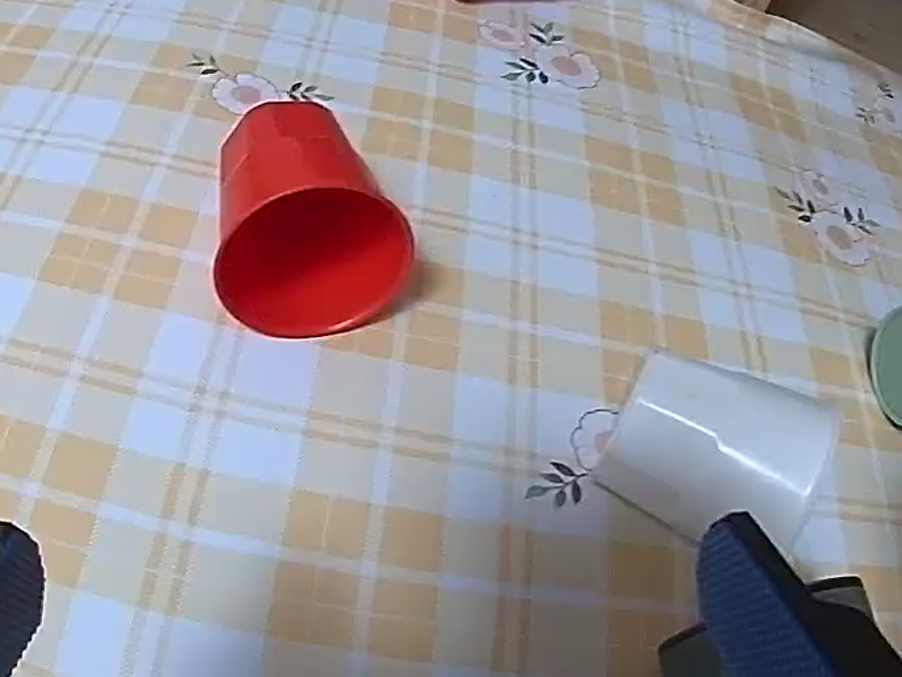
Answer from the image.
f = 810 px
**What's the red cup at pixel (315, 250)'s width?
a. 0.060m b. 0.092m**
a. 0.060m

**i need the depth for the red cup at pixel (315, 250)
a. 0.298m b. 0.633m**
a. 0.298m

